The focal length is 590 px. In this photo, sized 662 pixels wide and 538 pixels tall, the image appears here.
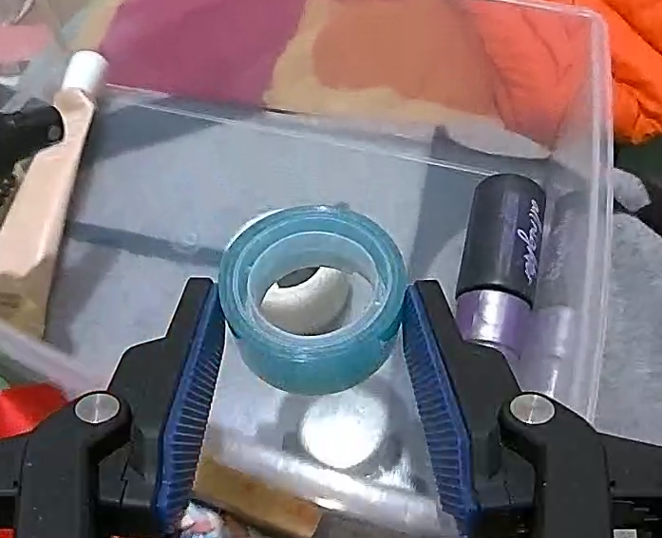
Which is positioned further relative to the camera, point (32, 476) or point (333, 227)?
point (333, 227)

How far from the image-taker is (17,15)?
229 mm

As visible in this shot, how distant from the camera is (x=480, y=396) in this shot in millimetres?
89

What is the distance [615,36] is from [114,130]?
32.0 centimetres

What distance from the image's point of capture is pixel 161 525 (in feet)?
0.236

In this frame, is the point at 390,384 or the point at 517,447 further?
the point at 390,384

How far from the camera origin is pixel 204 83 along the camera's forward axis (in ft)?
0.830

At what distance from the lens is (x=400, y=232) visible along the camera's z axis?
21.7cm

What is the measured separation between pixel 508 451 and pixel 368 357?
0.040m

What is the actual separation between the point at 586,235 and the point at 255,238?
7.6 cm

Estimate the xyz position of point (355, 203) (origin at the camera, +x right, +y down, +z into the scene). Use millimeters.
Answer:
(10, -25, 226)

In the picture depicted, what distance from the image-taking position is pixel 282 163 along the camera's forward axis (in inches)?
9.41

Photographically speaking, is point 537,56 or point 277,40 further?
point 277,40

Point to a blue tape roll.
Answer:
(313, 296)

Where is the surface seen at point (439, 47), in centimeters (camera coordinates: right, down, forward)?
(4.0, -7.8, 19.7)

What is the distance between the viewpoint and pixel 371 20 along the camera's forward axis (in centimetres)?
19.6

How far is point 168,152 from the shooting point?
24.8 centimetres

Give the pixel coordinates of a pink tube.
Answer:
(42, 207)

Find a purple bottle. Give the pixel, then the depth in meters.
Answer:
(499,267), 0.175 meters

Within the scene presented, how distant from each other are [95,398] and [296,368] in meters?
0.042
